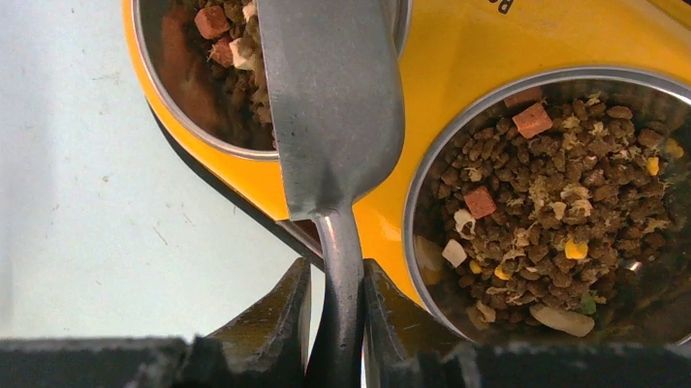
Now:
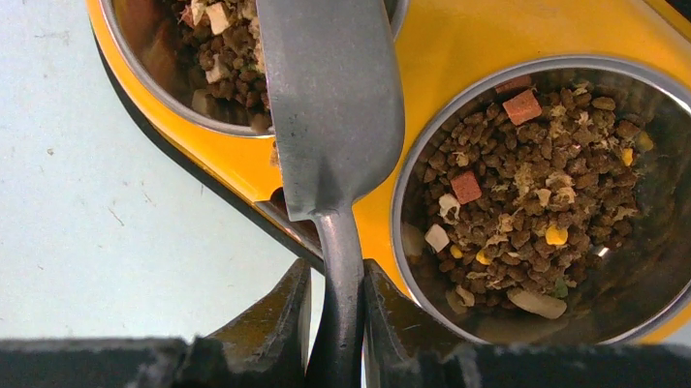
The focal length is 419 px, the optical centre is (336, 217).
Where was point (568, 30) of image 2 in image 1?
[570, 42]
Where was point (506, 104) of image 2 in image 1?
[515, 117]
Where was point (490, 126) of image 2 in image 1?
[502, 140]
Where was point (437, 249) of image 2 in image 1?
[455, 264]
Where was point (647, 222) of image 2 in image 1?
[684, 233]
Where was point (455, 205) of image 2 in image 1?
[471, 220]
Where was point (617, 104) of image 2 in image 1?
[635, 112]
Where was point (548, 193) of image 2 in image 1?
[563, 205]
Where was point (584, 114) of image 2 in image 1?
[599, 124]
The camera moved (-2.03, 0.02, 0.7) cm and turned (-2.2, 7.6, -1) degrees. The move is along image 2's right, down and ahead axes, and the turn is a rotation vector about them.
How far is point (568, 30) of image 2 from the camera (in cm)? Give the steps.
In image 1: (570, 42)
Lens distortion: small
Corrected for the turn = (570, 42) rotated by (2.2, -7.6, 1) degrees = (508, 38)
Disparity in x = 508 − 568 = -60 px
Pixels from centre = 508 − 336 = 172 px
Depth = (focal length × move right − pixels from centre × move ahead) ÷ disparity = (419 × (-2.03) − 172 × 0.7) ÷ (-60) = (-850.57 − 120.4) ÷ (-60) = -970.97 ÷ (-60) = 16.2 cm
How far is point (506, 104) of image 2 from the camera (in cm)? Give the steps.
In image 1: (515, 117)
Lens distortion: small
Corrected for the turn = (515, 117) rotated by (2.2, -7.6, 1) degrees = (456, 107)
Disparity in x = 456 − 506 = -50 px
Pixels from centre = 456 − 336 = 120 px
Depth = (focal length × move right − pixels from centre × move ahead) ÷ disparity = (419 × (-2.03) − 120 × 0.7) ÷ (-50) = (-850.57 − 84) ÷ (-50) = -934.57 ÷ (-50) = 18.7 cm
